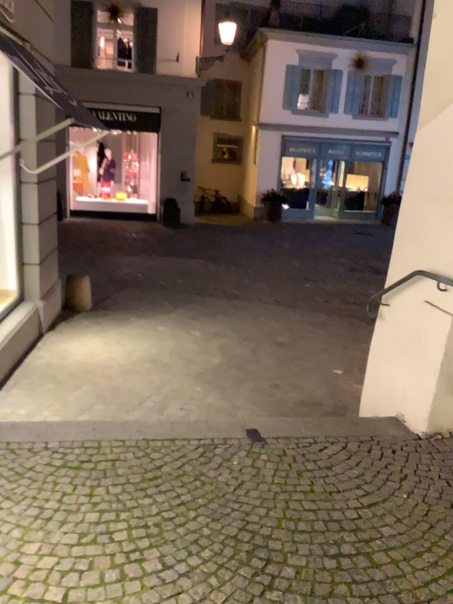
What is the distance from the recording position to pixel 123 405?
163 inches

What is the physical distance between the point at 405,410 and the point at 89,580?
6.84 feet

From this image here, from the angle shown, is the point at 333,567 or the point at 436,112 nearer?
the point at 333,567

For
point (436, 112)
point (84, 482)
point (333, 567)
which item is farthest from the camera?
point (436, 112)

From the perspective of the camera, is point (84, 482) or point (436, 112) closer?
point (84, 482)

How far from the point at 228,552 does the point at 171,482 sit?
540mm

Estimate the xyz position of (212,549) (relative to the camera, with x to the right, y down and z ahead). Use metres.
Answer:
(-0.05, 0.89, 2.01)

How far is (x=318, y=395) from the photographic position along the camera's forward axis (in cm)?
455

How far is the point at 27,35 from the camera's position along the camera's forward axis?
4557 mm

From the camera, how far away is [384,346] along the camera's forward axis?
3.71 meters

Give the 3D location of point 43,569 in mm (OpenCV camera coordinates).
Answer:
(-613, 896, 1863)

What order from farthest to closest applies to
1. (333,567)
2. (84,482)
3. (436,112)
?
1. (436,112)
2. (84,482)
3. (333,567)

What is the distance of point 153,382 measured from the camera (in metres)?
4.62

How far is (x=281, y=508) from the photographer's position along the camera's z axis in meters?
2.30

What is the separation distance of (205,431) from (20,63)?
93.1 inches

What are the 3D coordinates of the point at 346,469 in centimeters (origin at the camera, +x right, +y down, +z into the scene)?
(57, 80, 266)

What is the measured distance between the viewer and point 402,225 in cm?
340

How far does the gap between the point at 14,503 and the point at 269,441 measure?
1286 mm

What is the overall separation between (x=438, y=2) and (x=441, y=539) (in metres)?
2.93

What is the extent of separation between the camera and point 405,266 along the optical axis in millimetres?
3373

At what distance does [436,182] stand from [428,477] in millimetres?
1663

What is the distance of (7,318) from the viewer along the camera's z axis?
4.82 metres
